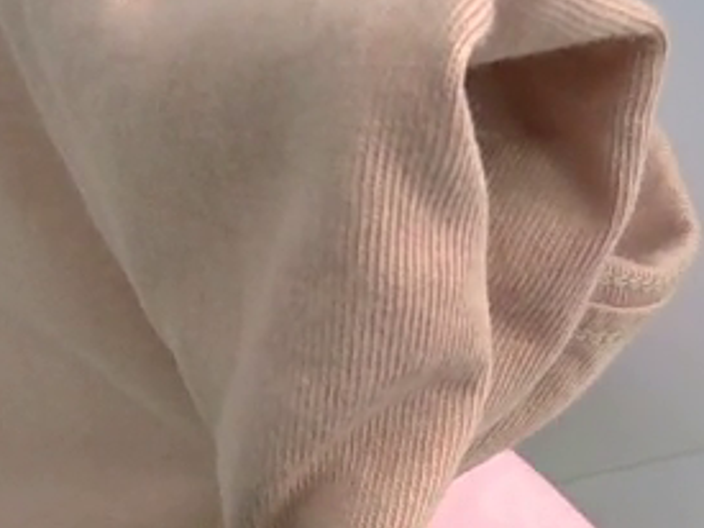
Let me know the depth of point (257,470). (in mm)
96 millimetres

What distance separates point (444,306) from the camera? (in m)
0.095 metres

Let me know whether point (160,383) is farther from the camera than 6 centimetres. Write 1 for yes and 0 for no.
1

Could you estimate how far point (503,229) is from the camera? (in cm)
10.9 centimetres

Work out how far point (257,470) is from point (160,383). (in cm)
5.6 centimetres

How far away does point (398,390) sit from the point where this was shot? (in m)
0.095 metres

